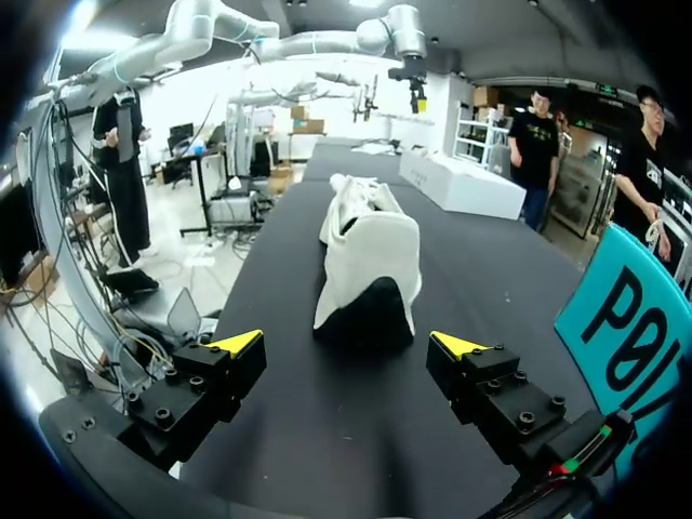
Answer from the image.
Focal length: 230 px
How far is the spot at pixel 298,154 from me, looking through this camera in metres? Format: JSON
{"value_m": 4.493}
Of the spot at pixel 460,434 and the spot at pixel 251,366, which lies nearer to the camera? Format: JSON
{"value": "spot at pixel 251,366"}
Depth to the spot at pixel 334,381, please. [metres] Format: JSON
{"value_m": 0.163}
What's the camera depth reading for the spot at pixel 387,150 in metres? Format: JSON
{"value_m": 1.441}
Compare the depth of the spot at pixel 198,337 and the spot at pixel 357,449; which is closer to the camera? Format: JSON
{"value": "spot at pixel 357,449"}
